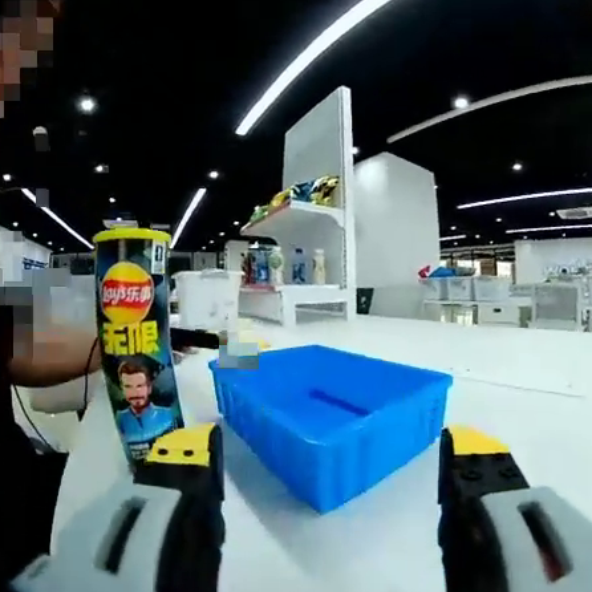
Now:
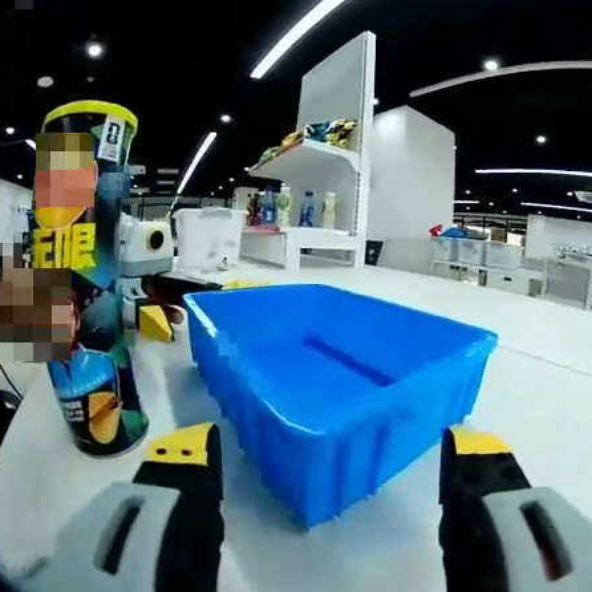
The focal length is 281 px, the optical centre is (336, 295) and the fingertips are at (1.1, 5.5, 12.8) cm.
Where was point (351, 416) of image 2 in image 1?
[344, 433]
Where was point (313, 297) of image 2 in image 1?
[310, 358]
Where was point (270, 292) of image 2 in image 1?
[275, 357]
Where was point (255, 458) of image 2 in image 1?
[281, 476]
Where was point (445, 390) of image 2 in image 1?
[409, 418]
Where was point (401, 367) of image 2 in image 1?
[384, 406]
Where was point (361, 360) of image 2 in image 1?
[354, 404]
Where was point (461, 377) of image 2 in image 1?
[425, 409]
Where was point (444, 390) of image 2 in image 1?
[408, 418]
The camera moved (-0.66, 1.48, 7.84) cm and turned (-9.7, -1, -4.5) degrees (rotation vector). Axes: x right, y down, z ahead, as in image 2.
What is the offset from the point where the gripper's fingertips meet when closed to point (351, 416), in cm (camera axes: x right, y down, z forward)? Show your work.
In image 1: (344, 433)
Lens distortion: too large to triangulate
Depth ≈ 9.1 cm
Right of the camera ≈ 0.5 cm
Down from the camera ≈ 4.2 cm
Offset = (right, down, depth) - fingertips = (0.5, 4.2, 9.1) - (1.1, 5.5, 12.8) = (-0.6, -1.3, -3.7) cm
Between the fingers? maybe
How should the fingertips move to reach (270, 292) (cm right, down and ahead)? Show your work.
In image 1: (275, 357)
Lens distortion: too large to triangulate
Depth ≈ 30.0 cm
Right of the camera ≈ -7.3 cm
Down from the camera ≈ -0.3 cm
Offset = (right, down, depth) - fingertips = (-7.3, -0.3, 30.0) - (1.1, 5.5, 12.8) = (-8.4, -5.8, 17.2) cm
Between the fingers? no
